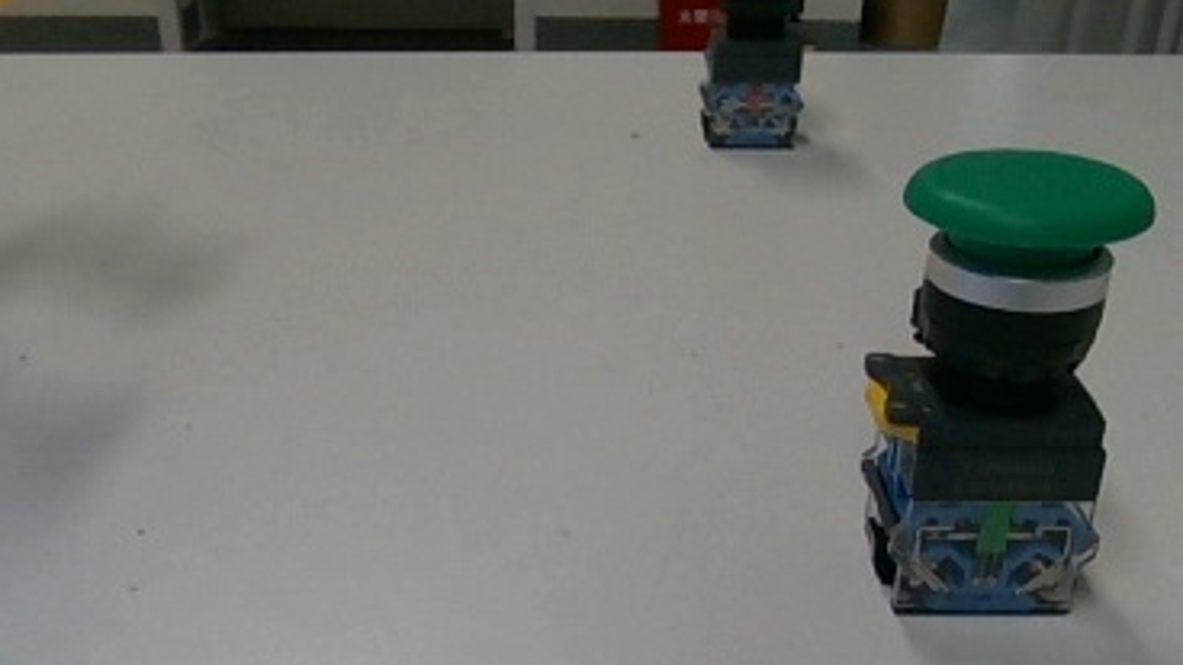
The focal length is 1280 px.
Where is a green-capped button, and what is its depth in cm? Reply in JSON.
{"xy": [1007, 207], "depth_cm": 19.8}
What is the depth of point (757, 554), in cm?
25.7
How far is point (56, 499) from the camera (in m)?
0.276
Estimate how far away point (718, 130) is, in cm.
48.0
